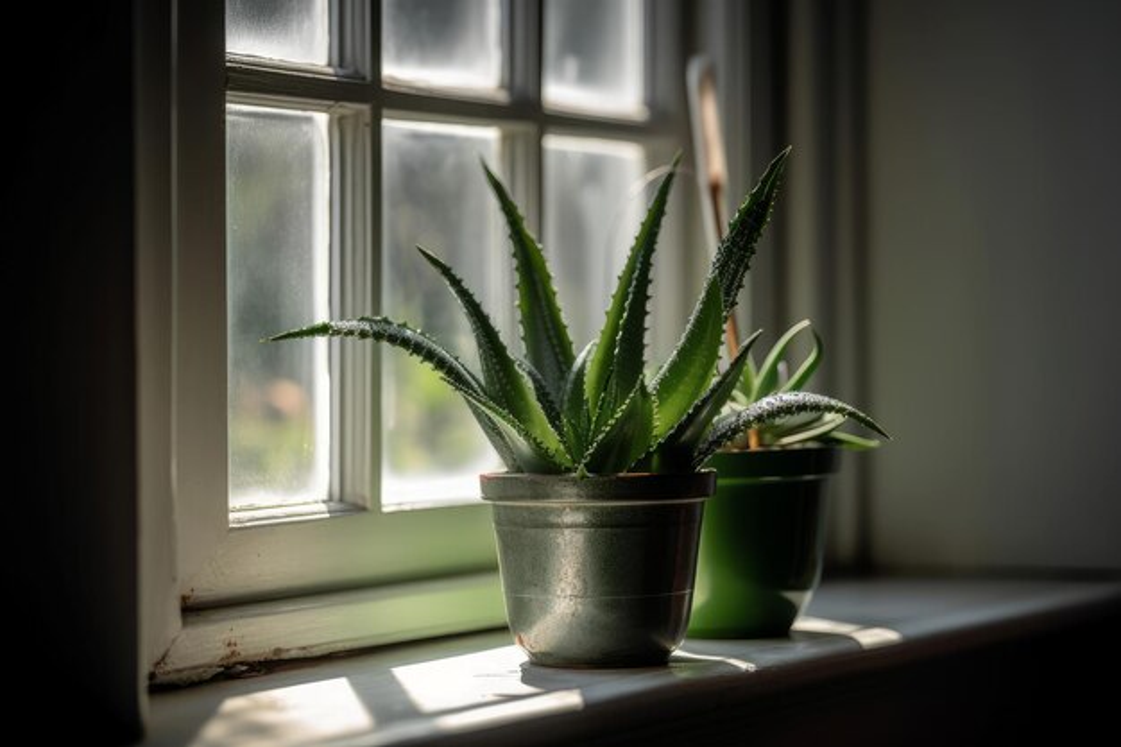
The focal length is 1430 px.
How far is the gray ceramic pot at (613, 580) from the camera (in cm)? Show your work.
Endpoints: (481, 489), (714, 489)
Actual size: about 15.7 cm
Size in the image = 714 - 481 = 233 px
Depth = focal length * actual size / size in the image = 1430 * 15.7 / 233 = 96.4 cm
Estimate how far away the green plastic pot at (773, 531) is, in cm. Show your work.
Endpoints: (776, 449), (751, 638)
Actual size: about 14.8 cm
Size in the image = sqrt((776 - 751)^2 + (638 - 449)^2) = 191 px
Depth = focal length * actual size / size in the image = 1430 * 14.8 / 191 = 110.8 cm
